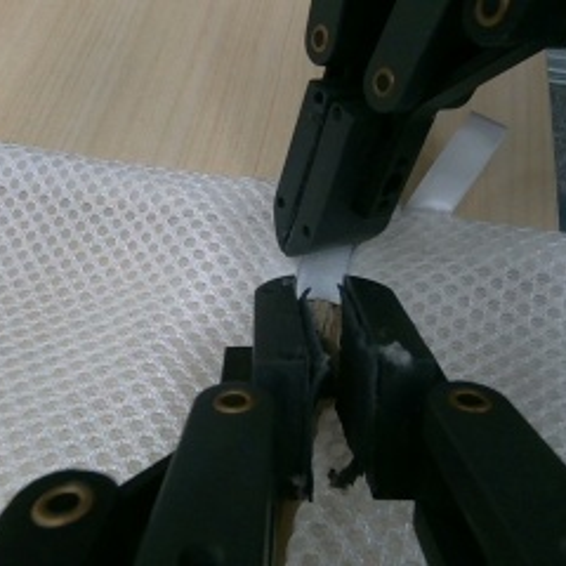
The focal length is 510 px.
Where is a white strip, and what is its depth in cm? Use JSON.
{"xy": [446, 182], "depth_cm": 12.8}
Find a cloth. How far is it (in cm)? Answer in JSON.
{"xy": [20, 281], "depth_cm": 13.0}
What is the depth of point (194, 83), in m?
0.165
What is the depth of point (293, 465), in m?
0.074
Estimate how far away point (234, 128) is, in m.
0.157
